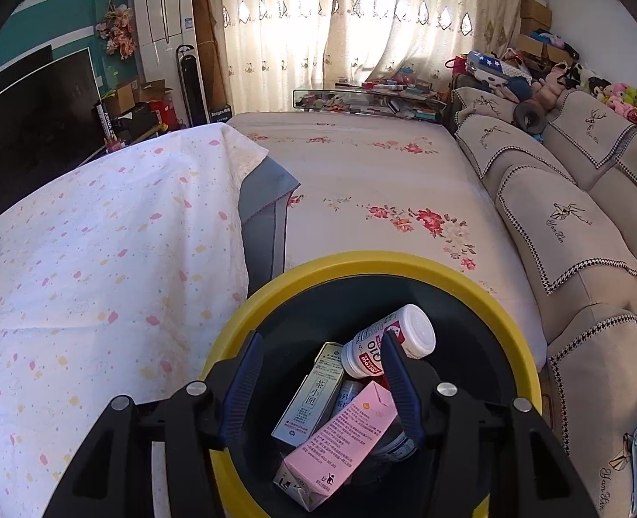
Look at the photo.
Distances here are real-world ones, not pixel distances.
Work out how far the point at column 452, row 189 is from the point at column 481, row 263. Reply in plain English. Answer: Close to 48.9cm.
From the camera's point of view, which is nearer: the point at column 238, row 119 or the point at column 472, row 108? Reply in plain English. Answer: It looks like the point at column 472, row 108 is nearer.
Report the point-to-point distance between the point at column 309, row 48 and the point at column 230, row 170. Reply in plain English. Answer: Estimated: 248.7cm.
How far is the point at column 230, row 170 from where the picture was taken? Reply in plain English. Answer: About 24.6cm.
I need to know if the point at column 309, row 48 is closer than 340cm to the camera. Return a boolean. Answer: true
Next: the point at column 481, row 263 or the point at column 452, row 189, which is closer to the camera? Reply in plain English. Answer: The closer one is the point at column 481, row 263.
